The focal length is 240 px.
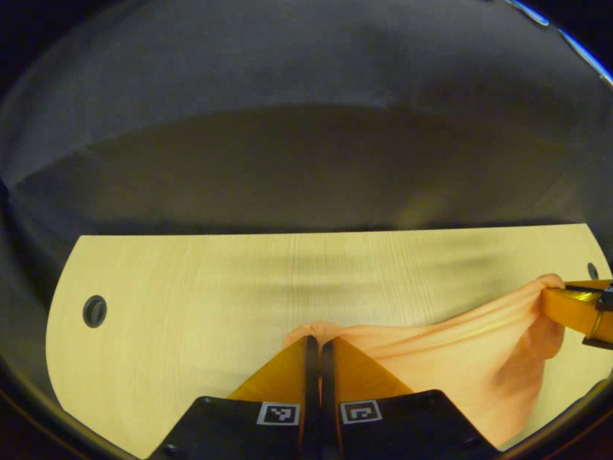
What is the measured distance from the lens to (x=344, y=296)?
0.269 metres

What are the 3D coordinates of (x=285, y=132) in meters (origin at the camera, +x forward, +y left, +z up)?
(0.215, 0.022, 0.111)

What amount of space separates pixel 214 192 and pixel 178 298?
166 millimetres

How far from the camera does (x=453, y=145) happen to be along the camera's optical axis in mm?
222

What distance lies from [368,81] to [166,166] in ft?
0.807

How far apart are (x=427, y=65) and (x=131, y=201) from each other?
423 millimetres

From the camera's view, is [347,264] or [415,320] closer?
[415,320]

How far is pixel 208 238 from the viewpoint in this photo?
1.093 feet

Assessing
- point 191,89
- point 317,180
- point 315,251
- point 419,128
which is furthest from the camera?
point 315,251

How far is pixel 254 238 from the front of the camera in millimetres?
332

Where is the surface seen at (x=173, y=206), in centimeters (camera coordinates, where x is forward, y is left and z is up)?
(28.7, 18.6, 3.6)

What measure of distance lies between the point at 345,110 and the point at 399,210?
17.4cm

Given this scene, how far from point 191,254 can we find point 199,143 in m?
0.183

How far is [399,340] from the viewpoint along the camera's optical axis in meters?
0.213

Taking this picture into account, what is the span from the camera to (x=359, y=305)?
260 millimetres

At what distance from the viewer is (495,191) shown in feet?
0.898

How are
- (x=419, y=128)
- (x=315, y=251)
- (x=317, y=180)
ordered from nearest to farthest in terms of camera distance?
(x=419, y=128)
(x=317, y=180)
(x=315, y=251)

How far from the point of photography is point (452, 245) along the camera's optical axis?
309 millimetres

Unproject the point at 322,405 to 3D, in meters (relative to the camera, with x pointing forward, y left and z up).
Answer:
(0.068, -0.005, -0.079)

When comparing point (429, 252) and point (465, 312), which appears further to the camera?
point (429, 252)

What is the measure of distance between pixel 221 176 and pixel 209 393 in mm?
286

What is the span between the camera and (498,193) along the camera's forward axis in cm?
27.7

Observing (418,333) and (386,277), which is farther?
(386,277)
